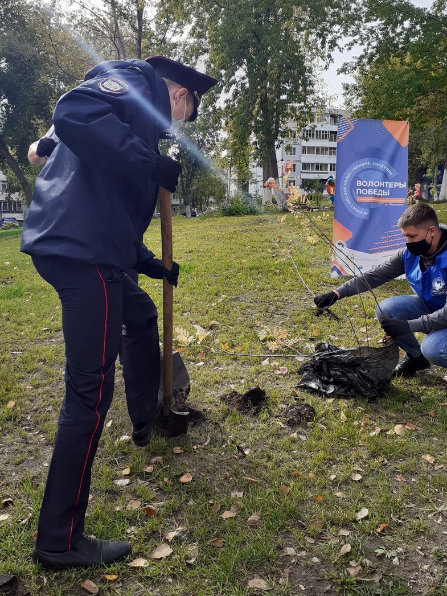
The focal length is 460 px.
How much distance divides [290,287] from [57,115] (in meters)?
5.32

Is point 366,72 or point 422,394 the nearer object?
point 422,394

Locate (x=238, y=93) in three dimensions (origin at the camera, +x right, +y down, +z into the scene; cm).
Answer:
(66, -922, 2077)

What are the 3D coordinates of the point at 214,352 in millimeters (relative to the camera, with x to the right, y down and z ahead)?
(-86, 547, 4583)

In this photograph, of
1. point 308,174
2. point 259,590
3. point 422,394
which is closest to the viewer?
point 259,590

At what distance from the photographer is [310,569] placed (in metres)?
2.08

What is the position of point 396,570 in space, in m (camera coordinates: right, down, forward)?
(0.78, 1.23, 2.07)

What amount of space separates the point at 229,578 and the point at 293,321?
11.8ft

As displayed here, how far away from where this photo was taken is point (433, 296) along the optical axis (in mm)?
3754

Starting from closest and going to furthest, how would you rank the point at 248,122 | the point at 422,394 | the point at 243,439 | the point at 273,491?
the point at 273,491
the point at 243,439
the point at 422,394
the point at 248,122

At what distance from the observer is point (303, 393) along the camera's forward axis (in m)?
3.74

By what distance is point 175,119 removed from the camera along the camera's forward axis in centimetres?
257

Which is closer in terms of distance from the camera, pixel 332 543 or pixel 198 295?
pixel 332 543

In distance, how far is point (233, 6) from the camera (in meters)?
18.8

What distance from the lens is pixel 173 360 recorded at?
323 cm

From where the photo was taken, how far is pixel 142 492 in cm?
256

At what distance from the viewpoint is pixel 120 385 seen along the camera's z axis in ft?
12.9

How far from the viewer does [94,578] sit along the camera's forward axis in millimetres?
2021

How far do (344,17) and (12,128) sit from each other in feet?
62.0

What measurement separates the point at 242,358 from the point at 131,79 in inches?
114

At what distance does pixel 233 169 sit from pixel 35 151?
43.7 meters

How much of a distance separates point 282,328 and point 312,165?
76.5 meters

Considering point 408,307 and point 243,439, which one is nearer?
point 243,439
